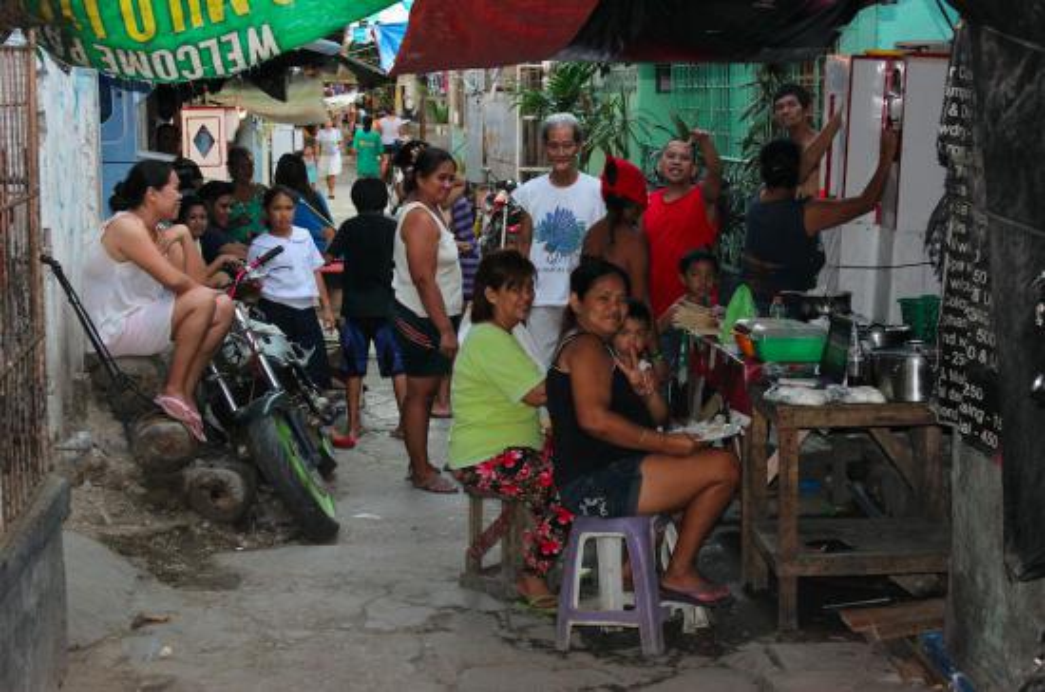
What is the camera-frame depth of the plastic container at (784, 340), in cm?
674.2
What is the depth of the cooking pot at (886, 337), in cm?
642.6
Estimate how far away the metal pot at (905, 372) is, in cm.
617.6
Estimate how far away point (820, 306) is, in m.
7.203
